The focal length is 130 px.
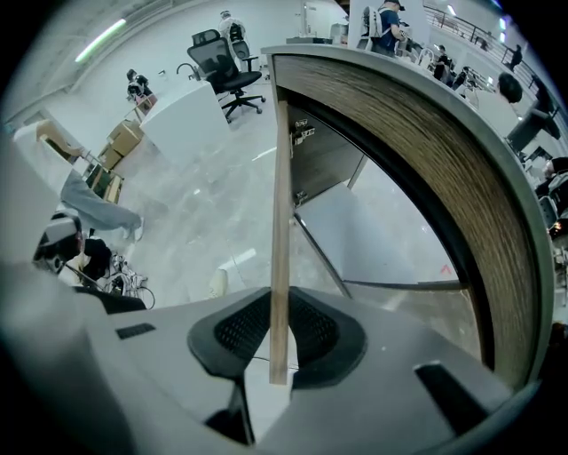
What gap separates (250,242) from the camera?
80.7cm

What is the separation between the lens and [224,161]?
1.102m

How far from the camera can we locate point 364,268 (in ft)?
1.594

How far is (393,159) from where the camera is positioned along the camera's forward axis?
0.098m

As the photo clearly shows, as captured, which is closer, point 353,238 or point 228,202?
point 353,238

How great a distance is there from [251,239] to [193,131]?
3.990ft

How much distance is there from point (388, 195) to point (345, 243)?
2.106 feet

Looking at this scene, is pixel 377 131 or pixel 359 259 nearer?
pixel 377 131

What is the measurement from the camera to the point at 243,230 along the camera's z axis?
83.9 cm

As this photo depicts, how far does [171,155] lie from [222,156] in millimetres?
567

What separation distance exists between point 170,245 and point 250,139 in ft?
3.906

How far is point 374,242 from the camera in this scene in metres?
0.519

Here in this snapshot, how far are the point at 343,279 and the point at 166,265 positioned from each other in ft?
3.836

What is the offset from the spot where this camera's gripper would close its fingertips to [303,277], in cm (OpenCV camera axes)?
(12.2, 24.9, 60.0)

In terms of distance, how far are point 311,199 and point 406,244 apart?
2.351 ft

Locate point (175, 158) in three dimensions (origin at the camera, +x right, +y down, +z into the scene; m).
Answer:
(-1.109, -0.670, 1.090)

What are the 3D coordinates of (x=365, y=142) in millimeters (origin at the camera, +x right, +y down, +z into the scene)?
(88, -86, 117)

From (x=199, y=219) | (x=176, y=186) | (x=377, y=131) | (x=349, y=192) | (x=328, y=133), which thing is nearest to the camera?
(x=377, y=131)

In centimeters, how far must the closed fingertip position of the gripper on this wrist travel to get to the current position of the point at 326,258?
46.8

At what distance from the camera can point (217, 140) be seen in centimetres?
123.6

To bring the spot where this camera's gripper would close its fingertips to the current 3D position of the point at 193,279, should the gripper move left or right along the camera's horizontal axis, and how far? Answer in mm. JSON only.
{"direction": "left", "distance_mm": 575}

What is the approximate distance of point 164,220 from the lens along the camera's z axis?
3.118 feet

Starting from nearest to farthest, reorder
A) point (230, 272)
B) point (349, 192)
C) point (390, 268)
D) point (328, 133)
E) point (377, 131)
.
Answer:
point (377, 131) → point (328, 133) → point (390, 268) → point (349, 192) → point (230, 272)

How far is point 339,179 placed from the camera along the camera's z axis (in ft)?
1.993

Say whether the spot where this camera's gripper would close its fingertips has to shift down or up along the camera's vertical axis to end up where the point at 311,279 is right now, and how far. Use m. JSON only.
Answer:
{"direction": "down", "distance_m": 0.257}

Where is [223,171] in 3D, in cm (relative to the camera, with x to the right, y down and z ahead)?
(-50.7, -44.8, 105.5)

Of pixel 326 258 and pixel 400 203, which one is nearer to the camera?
pixel 326 258
